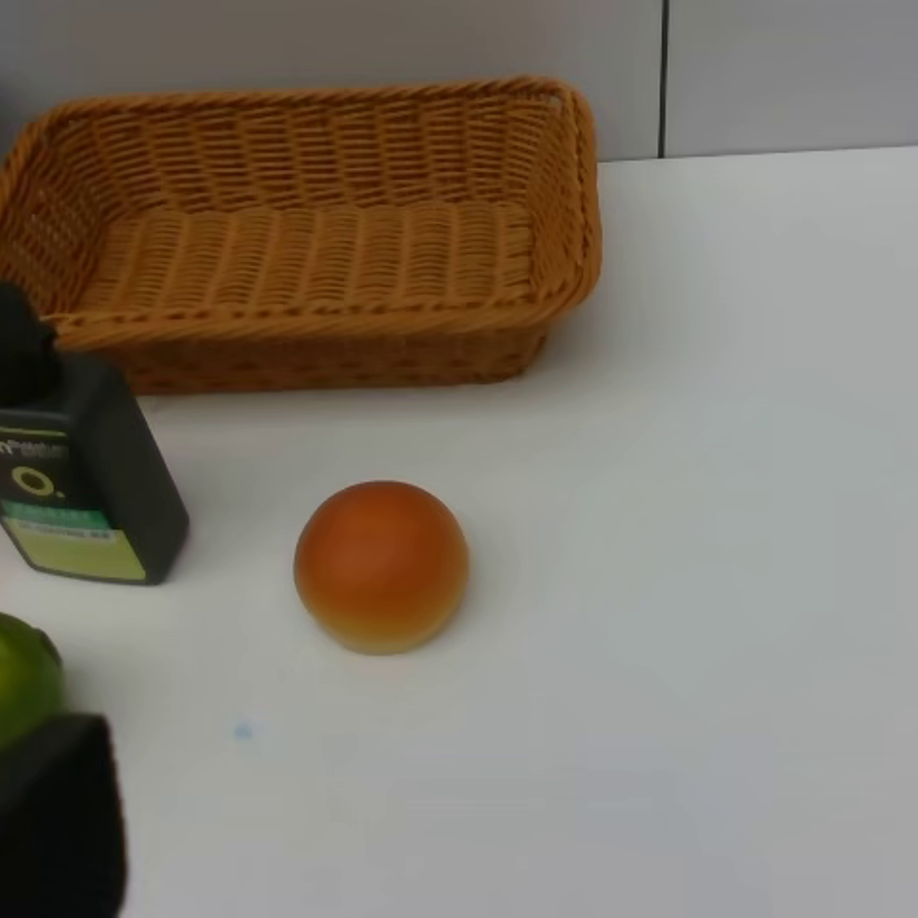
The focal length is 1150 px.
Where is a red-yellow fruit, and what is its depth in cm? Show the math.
Location: (381, 559)
Edge pixels: (323, 504), (443, 625)
Size in the image = √((443 - 323)² + (625 - 504)²) = 170 px
Actual size ≈ 6.5 cm
Distance = focal length · actual size / size in the image = 1150 · 6.5 / 170 = 44.0 cm
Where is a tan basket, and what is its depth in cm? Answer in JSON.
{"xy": [402, 234], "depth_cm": 62.5}
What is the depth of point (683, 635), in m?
0.441
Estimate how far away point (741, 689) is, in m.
0.423
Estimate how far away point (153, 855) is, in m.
0.395
